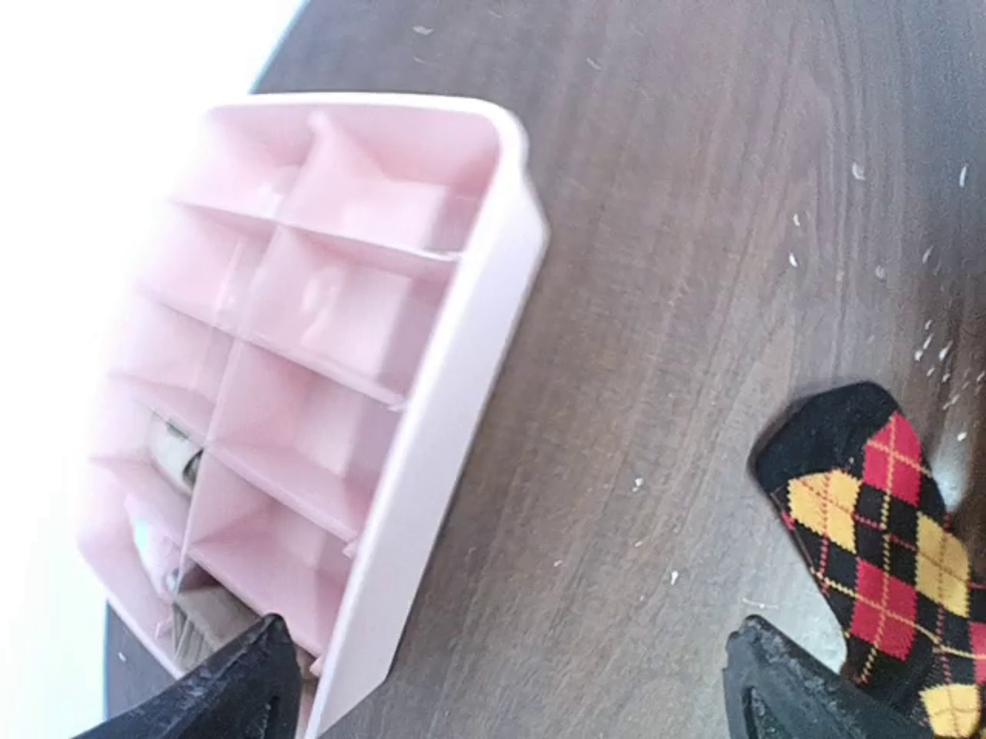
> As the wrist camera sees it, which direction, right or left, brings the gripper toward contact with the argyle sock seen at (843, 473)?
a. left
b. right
b.
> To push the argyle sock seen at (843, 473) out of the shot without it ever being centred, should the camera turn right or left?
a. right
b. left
b.
